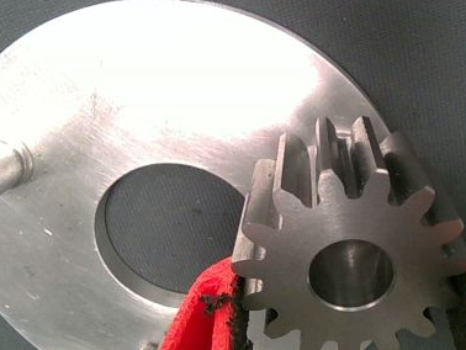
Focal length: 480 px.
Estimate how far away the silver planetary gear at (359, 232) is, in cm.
8.3
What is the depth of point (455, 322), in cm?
8.5
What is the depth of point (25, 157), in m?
0.13
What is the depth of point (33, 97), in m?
0.12
